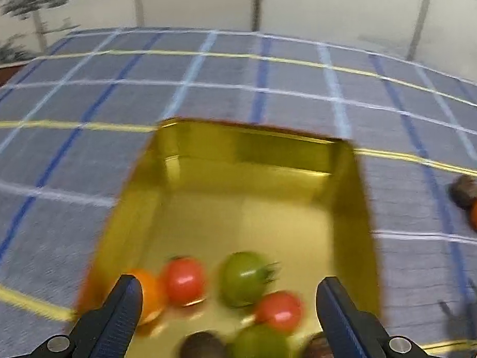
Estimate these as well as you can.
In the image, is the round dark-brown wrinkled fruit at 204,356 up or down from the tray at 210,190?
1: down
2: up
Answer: 1: down
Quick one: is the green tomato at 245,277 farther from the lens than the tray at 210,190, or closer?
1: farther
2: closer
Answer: 2: closer
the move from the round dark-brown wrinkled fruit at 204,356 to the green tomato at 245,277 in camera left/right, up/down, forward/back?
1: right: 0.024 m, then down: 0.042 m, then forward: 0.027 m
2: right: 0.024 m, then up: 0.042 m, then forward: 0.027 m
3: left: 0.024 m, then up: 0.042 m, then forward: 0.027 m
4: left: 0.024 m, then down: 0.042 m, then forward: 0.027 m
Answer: 2: right: 0.024 m, then up: 0.042 m, then forward: 0.027 m
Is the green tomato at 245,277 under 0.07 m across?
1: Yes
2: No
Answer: 1: Yes
